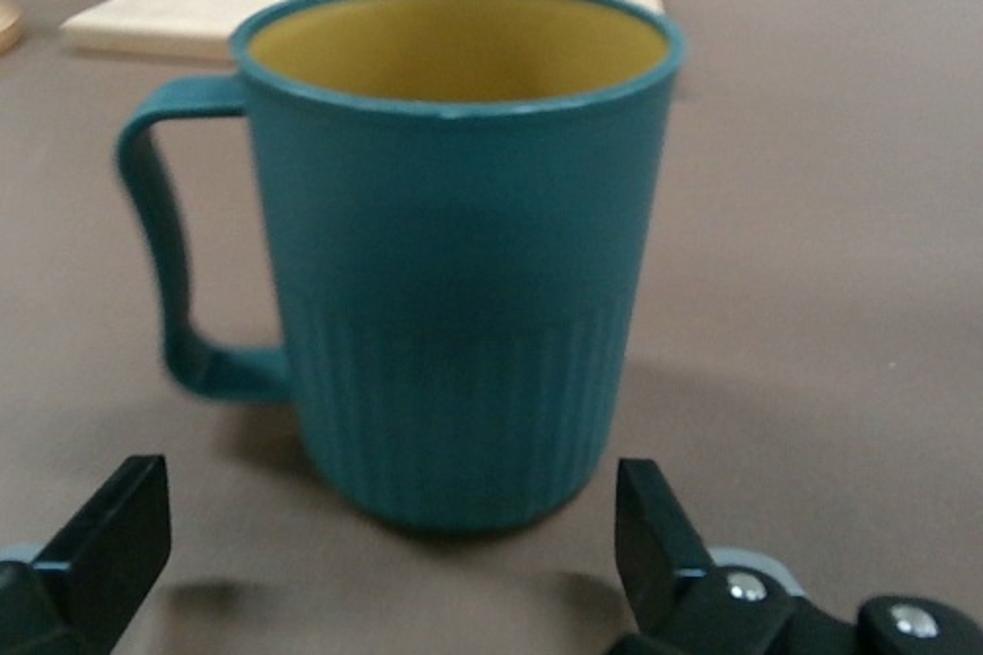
From the wrist cam's point of view, where is the cup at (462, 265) relative to the gripper's aim, horizontally and vertically? Answer: right: 1.4 cm, up: 5.7 cm
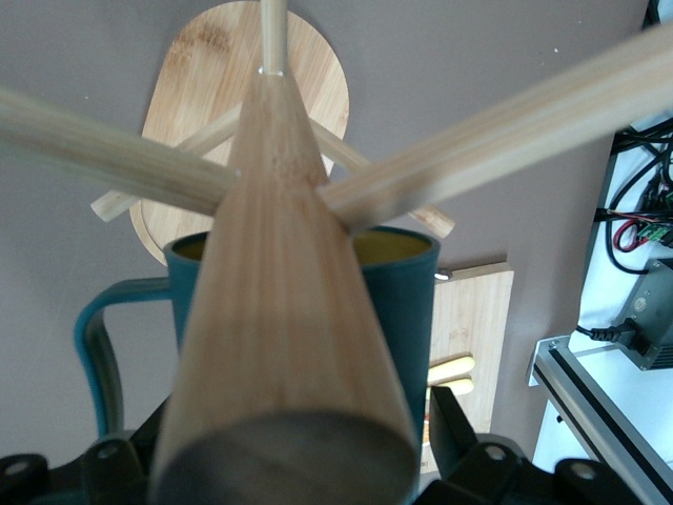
From the wrist cam's point of view, where is the cup at (406, 305) relative to the gripper's aim, horizontally and vertically? Answer: right: 2.8 cm, up: 5.4 cm
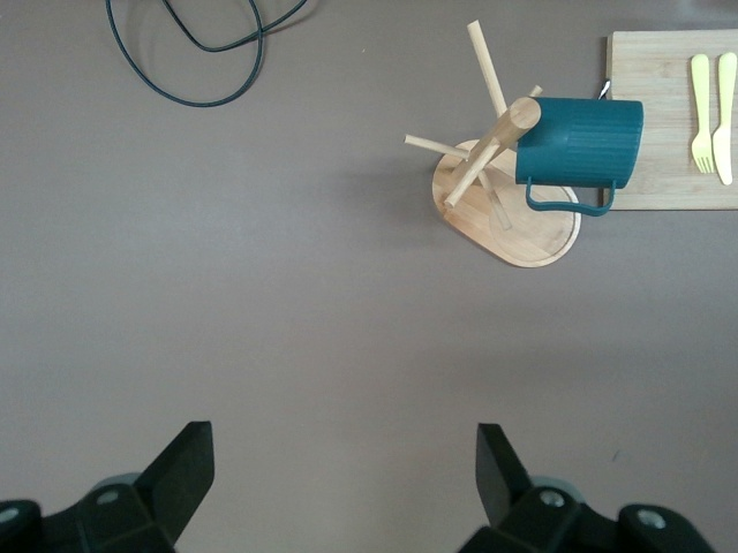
From the wrist cam's point of view, where is the small dark teal ribbed cup at (578, 144) relative to the gripper's aim, horizontally and vertically? Answer: right: 18.5 cm, up: 16.0 cm
